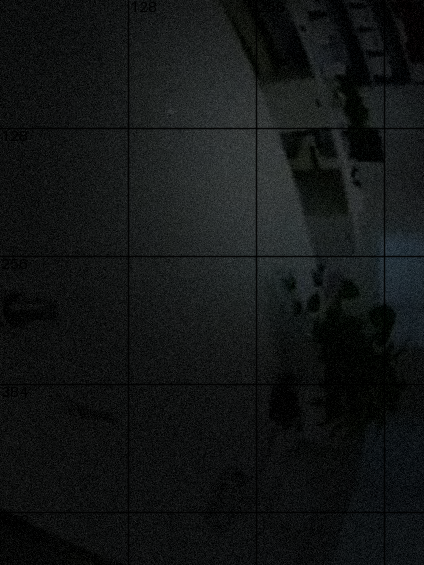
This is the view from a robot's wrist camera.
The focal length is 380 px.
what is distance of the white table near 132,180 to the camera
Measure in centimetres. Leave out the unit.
48.8
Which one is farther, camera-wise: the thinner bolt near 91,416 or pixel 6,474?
thinner bolt near 91,416
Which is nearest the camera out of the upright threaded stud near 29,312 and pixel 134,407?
upright threaded stud near 29,312
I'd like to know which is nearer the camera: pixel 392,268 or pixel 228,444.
pixel 228,444
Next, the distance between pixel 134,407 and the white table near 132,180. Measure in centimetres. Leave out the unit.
30.1
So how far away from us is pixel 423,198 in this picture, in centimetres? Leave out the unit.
460.5
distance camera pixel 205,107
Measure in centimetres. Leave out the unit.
70.4
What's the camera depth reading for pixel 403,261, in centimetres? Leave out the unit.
392.7
